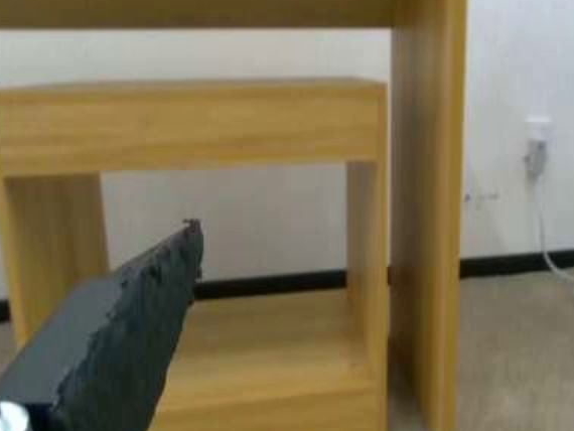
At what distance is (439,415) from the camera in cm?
83.0

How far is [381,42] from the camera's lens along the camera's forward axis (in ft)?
4.537

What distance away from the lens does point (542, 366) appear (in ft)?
3.428

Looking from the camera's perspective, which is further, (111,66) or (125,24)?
(111,66)

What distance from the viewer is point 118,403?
0.090 m

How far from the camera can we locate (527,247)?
152.1 cm

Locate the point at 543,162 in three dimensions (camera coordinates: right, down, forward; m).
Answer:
(0.819, -0.129, 1.466)

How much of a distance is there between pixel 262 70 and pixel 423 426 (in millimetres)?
832

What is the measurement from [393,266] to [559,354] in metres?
0.438

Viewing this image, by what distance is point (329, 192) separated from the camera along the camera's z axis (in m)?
1.445

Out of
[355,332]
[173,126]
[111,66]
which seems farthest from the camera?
[111,66]

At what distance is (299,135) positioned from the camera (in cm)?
78.4

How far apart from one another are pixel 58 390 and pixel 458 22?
725 millimetres

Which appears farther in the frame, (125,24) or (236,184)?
(236,184)

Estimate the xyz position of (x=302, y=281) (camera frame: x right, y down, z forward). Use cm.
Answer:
(5.2, 14.9, 148.1)

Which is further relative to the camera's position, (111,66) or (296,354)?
(111,66)

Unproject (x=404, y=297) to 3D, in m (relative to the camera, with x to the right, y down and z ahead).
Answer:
(0.252, 0.132, 1.023)

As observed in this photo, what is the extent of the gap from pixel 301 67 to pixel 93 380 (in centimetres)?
134.6

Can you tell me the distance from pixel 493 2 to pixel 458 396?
2.917 ft

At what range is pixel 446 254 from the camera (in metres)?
0.774

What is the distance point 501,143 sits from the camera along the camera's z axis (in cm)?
145.8

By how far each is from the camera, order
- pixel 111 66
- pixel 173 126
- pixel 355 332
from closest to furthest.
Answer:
pixel 173 126 < pixel 355 332 < pixel 111 66

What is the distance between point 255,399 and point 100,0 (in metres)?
0.665
